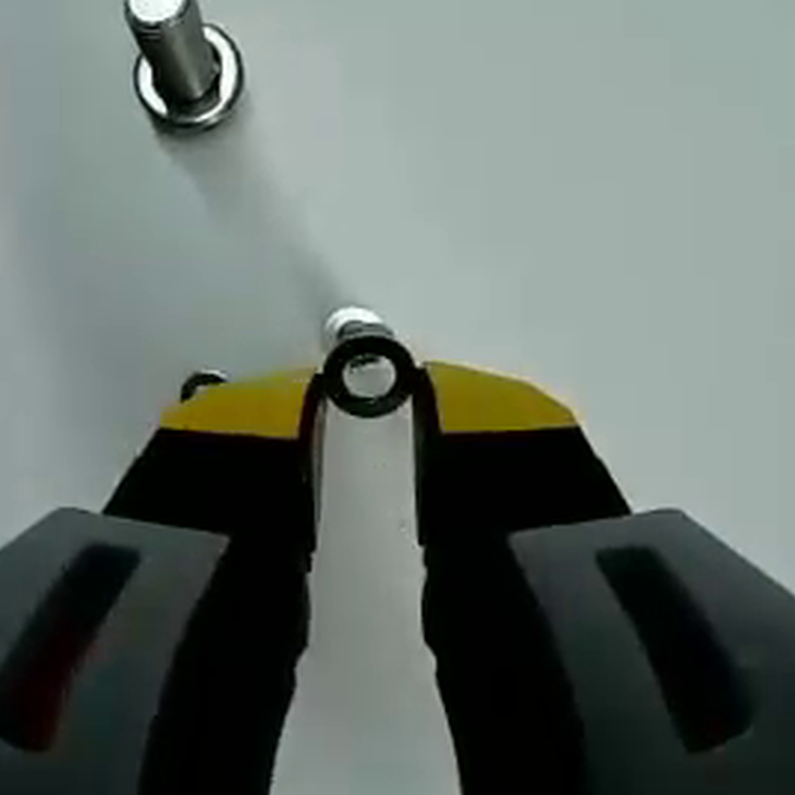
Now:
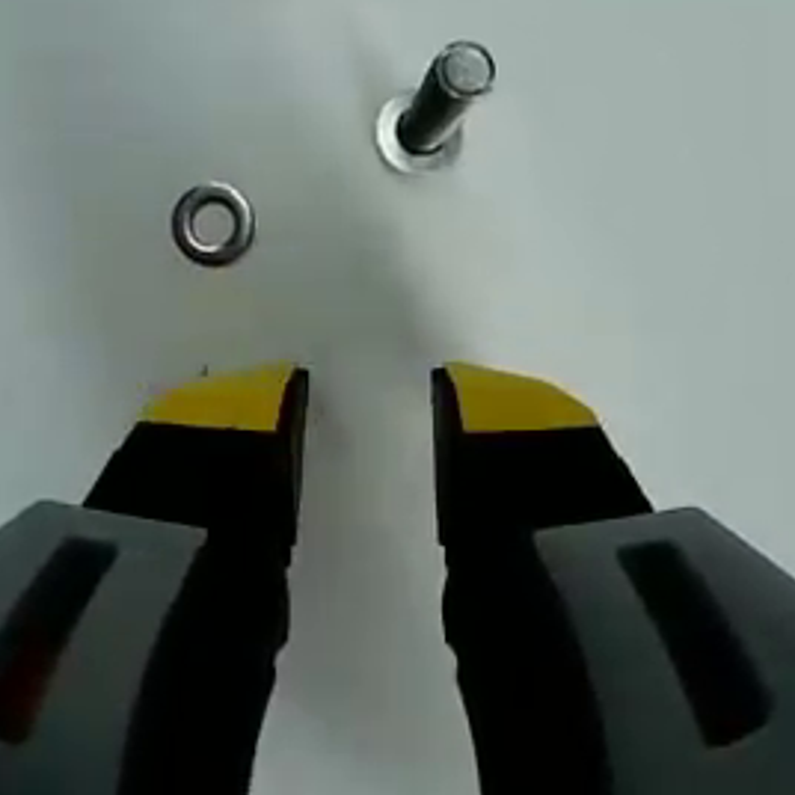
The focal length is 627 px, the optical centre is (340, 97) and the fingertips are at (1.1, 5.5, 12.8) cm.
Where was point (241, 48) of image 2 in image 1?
[233, 279]
